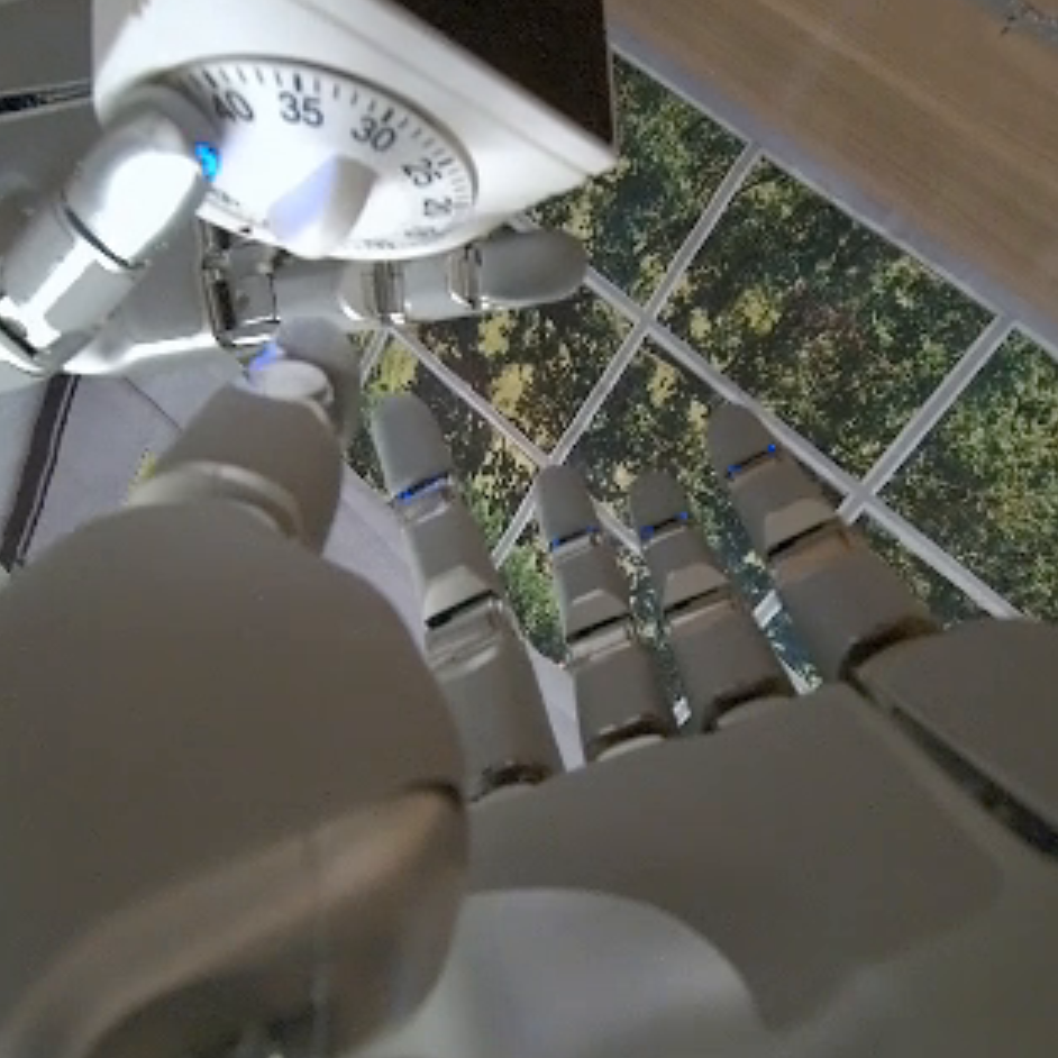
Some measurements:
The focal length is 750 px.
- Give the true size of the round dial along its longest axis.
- 4.6 centimetres
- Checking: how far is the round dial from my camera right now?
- 13.9 centimetres
